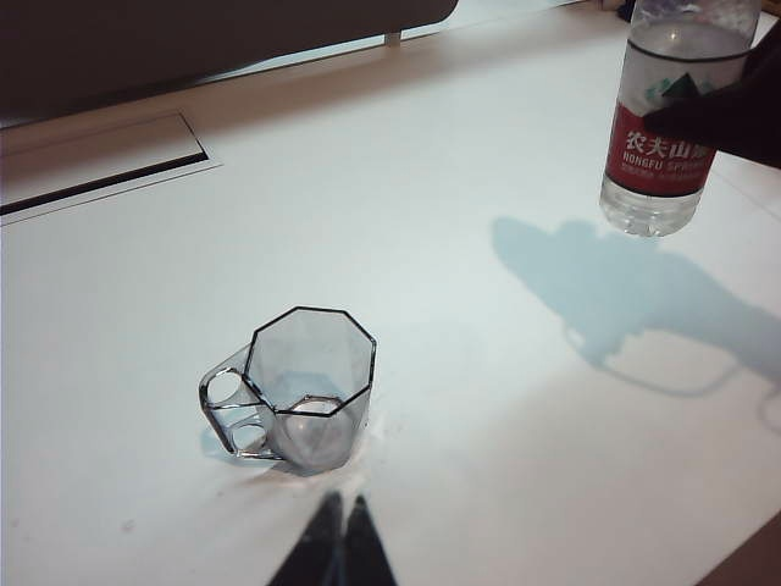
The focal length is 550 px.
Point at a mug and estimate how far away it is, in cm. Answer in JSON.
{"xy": [313, 385], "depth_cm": 42.2}
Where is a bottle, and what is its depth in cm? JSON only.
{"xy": [663, 134], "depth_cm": 32.4}
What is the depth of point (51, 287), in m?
0.48
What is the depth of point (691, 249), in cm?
57.8
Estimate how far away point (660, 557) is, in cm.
38.0
